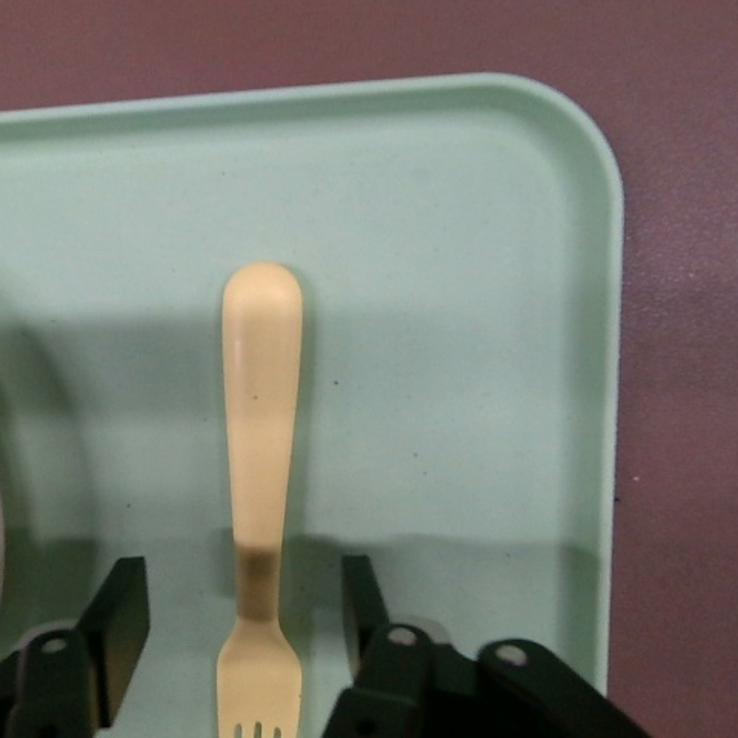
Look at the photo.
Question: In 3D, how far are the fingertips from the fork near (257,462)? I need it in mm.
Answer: 36 mm.

